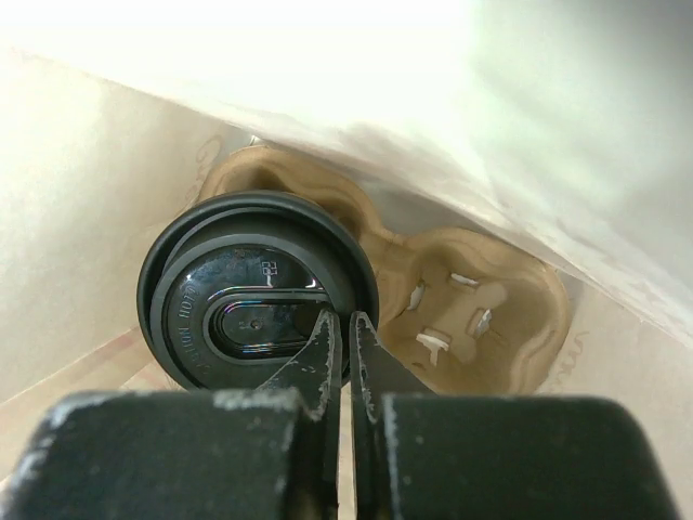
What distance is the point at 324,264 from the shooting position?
14.6 centimetres

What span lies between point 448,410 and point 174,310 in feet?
0.464

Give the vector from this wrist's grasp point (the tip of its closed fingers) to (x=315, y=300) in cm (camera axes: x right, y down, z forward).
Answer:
(-1.1, -0.7, 0.2)

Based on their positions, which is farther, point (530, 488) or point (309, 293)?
point (309, 293)

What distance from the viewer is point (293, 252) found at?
14.3 cm

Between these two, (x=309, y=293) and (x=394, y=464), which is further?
(x=309, y=293)

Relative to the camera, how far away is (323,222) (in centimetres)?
15.3

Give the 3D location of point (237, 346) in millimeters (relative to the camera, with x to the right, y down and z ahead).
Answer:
(-42, 31, 159)

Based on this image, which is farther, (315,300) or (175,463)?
(315,300)

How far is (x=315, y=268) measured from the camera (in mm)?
144

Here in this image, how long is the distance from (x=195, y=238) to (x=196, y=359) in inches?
1.82

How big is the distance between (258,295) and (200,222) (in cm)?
3.4

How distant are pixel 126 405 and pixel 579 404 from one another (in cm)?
3.7

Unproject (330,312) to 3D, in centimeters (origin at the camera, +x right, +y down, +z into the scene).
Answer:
(-0.7, 1.6, 14.5)

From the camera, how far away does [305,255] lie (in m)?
0.143

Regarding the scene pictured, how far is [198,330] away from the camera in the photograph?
15.6 cm

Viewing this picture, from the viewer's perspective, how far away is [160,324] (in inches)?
6.10

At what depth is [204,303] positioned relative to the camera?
0.502 feet

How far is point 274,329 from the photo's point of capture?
156 millimetres

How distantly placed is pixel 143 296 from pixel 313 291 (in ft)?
0.214

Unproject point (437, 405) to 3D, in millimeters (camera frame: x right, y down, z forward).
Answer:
(7, 11, 34)

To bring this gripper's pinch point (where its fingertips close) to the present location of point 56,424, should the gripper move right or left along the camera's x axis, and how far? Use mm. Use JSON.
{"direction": "left", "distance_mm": 21}

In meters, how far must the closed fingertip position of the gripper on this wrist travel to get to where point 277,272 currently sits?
0.029

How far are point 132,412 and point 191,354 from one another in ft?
0.440
